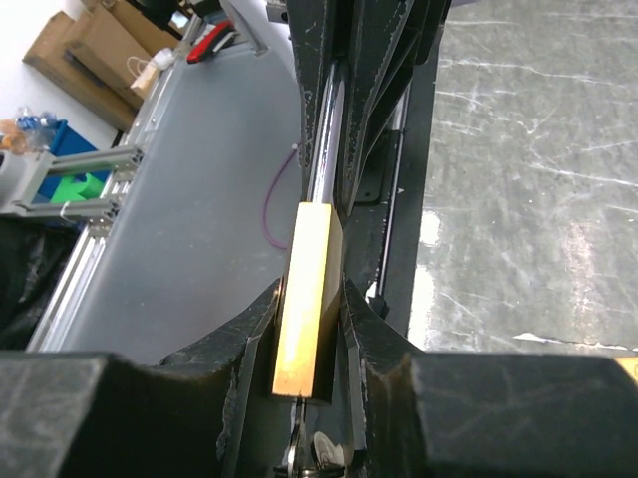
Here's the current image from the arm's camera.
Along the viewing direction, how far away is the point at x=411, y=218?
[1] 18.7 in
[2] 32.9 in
[1]
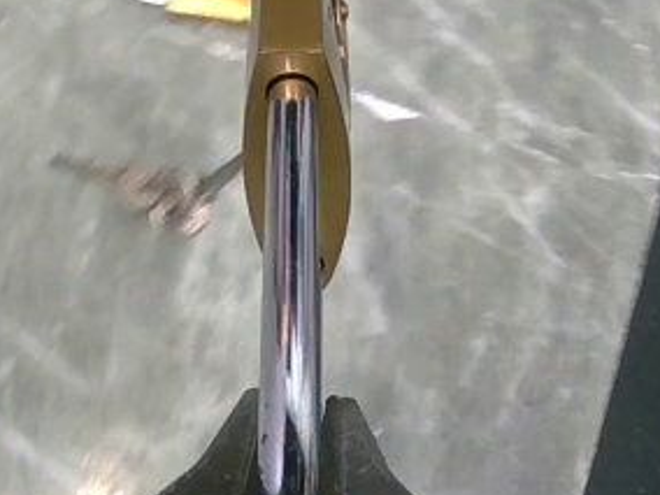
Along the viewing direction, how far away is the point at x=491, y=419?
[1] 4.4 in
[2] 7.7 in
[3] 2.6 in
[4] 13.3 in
[4]
